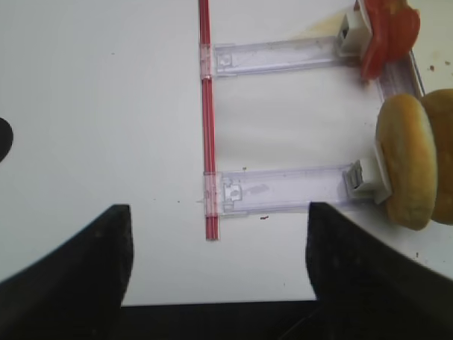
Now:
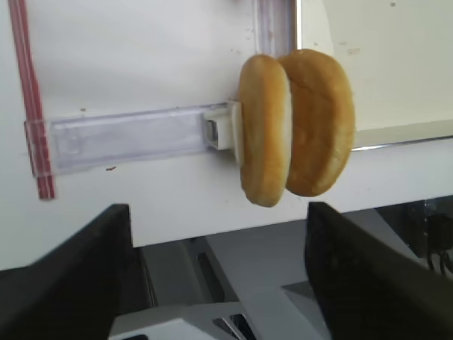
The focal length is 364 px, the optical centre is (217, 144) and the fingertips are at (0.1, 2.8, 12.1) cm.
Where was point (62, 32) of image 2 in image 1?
[235, 113]
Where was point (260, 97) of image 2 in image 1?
[399, 117]
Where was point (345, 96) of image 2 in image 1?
out of view
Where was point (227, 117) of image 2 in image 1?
[369, 155]
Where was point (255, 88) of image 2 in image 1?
[393, 112]
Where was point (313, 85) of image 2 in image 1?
[447, 110]
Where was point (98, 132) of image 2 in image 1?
[255, 184]
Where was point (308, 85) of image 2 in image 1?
[441, 111]
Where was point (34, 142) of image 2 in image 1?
[207, 189]
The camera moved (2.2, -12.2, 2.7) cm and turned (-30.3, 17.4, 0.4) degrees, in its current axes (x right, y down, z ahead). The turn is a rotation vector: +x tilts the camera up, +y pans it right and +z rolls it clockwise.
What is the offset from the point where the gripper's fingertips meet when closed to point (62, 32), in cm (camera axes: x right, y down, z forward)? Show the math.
Match in image 1: (235, 113)
Lens distortion: small
Without the rotation = (235, 113) rotated by (30.3, -17.4, -0.4) degrees = (110, -120)
Shift in y = -120 - 32 = -152 px
Pixels from centre = -120 - 144 = -264 px
Depth = (focal length · move down - pixels from centre · move ahead) / shift = (364 · (-12.2) - (-264) · 2.7) / (-152) = (-4440.8 - (-712.8)) / (-152) = -3728 / (-152) = 24.5 cm
Right of the camera ≈ -10.3 cm
Down from the camera ≈ -7.4 cm
From the fingertips = (right, down, depth) - fingertips = (-10.3, -7.4, 24.5) - (0.1, 2.8, 12.1) = (-10.4, -10.2, 12.4) cm
If I closed now, would that point be between the fingertips? no
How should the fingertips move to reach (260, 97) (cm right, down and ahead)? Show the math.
Match in image 1: (399, 117)
Lens distortion: small
Without the rotation = (399, 117) rotated by (30.3, -17.4, -0.4) degrees = (294, -93)
Shift in y = -93 - 97 = -190 px
Pixels from centre = -93 - 144 = -237 px
Depth = (focal length · move down - pixels from centre · move ahead) / shift = (364 · (-12.2) - (-237) · 2.7) / (-190) = (-4440.8 - (-639.9)) / (-190) = -3800.9 / (-190) = 20.0 cm
Right of the camera = (x - centre x) · depth / focal length = (260 - 217) · 20.0 / 364 = 2.4 cm
Down from the camera = (y - centre y) · depth / focal length = (97 - 144) · 20.0 / 364 = -2.6 cm
From the fingertips = (right, down, depth) - fingertips = (2.4, -2.6, 20.0) - (0.1, 2.8, 12.1) = (2.3, -5.4, 7.9) cm
If I closed now, would that point be between the fingertips? no
